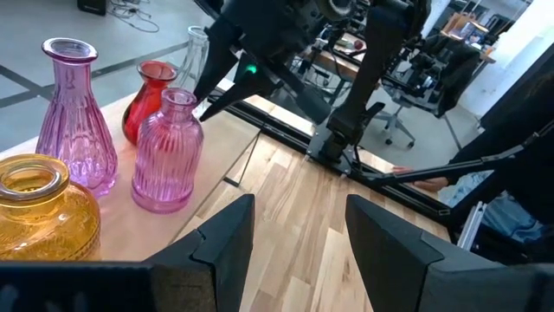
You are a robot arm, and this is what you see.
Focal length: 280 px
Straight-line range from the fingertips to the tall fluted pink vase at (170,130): eighteen centimetres.
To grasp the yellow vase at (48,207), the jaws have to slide left.
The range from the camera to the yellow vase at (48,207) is fifteen centimetres.
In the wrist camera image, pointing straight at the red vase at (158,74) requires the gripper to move up.
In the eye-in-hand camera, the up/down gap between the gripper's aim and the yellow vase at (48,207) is two centimetres down.
